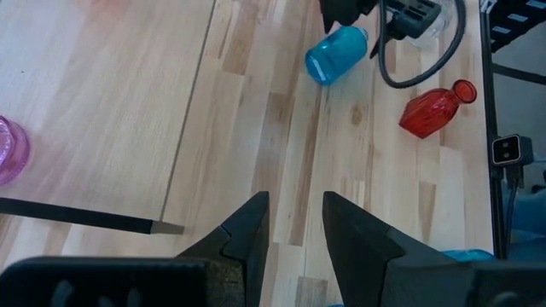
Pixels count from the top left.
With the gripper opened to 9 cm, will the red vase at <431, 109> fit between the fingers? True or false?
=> true
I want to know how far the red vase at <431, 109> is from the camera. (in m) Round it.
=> Estimated at 0.42 m.
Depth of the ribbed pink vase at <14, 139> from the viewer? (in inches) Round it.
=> 9 in, roughly.
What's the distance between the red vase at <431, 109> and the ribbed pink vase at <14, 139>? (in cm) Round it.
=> About 50 cm apart.
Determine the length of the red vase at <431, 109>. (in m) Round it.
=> Estimated 0.11 m.
